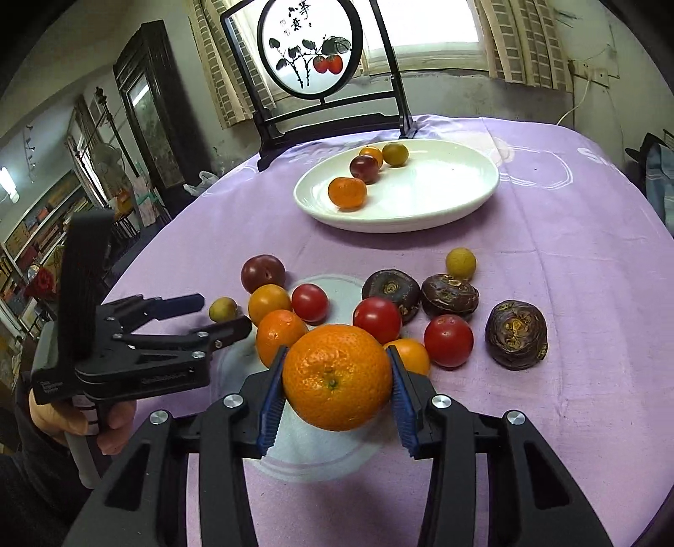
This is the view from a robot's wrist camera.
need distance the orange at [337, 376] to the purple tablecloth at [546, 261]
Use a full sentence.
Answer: The vector from the orange at [337, 376] to the purple tablecloth at [546, 261] has a length of 8.3 inches.
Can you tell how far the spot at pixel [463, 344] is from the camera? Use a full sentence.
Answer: The estimated depth of the spot at pixel [463, 344] from the camera is 5.2 inches.
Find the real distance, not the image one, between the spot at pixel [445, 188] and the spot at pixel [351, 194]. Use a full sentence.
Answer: The spot at pixel [445, 188] and the spot at pixel [351, 194] are 4.7 inches apart.
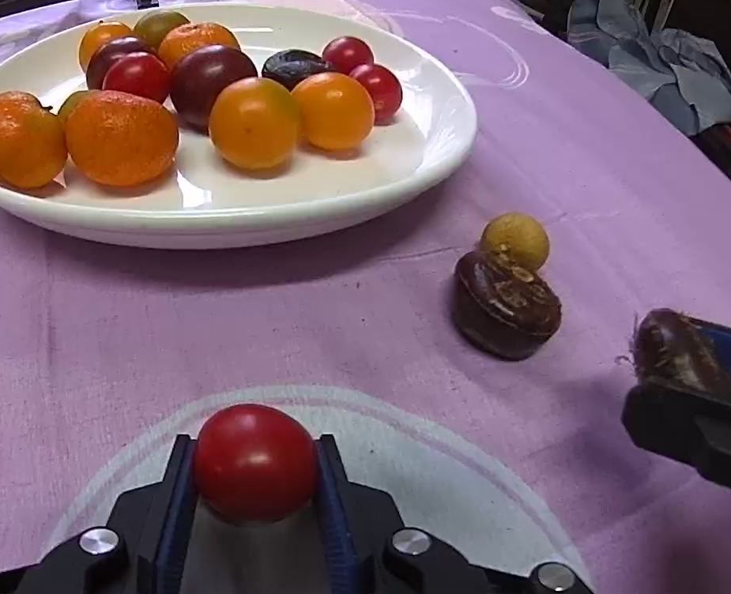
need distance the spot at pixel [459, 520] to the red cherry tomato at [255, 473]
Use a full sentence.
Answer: The vector from the spot at pixel [459, 520] to the red cherry tomato at [255, 473] has a length of 2.4 inches.
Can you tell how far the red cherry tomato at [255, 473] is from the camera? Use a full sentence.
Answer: The estimated depth of the red cherry tomato at [255, 473] from the camera is 3.9 inches.
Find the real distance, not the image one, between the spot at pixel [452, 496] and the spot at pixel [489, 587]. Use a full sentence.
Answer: The spot at pixel [452, 496] and the spot at pixel [489, 587] are 2.1 inches apart.
